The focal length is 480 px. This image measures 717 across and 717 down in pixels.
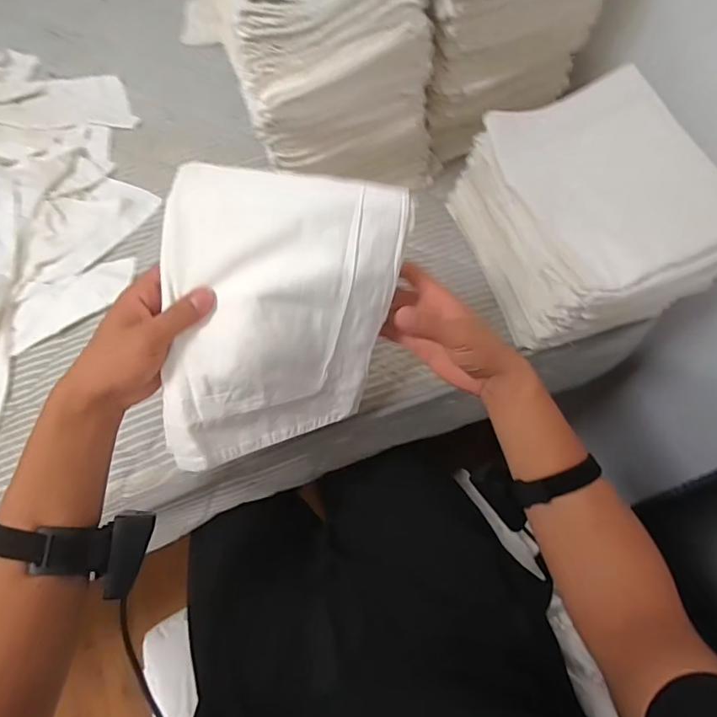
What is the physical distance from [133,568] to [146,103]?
775 mm

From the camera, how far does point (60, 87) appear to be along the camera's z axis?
91.1 cm

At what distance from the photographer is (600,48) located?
625 millimetres

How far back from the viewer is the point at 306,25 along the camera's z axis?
518mm

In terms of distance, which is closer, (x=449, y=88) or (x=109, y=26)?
(x=449, y=88)

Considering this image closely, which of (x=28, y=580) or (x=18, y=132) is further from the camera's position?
(x=18, y=132)

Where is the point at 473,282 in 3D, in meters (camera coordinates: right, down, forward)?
(0.164, -0.105, 0.668)

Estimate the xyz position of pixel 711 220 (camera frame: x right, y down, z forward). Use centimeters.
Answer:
(36.0, -14.0, 46.5)

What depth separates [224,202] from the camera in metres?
0.406

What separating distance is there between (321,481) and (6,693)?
16.50 inches

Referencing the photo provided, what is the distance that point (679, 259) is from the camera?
46.2 centimetres

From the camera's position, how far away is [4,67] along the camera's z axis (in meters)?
0.945

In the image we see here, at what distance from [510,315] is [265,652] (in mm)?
478

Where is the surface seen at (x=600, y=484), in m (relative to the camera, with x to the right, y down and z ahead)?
(0.225, 0.117, 0.422)

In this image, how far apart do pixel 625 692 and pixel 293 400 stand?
1.228 feet

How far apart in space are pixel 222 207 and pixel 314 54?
0.794 ft

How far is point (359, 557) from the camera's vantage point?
570 mm

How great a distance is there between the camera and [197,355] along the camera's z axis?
42.9 cm

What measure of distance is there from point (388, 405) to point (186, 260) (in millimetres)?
292

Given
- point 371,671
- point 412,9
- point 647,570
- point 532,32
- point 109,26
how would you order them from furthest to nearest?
1. point 109,26
2. point 532,32
3. point 412,9
4. point 371,671
5. point 647,570

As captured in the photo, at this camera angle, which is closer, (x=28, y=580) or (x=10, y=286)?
(x=28, y=580)

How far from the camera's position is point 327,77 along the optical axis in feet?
1.778

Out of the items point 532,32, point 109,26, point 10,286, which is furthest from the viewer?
point 109,26
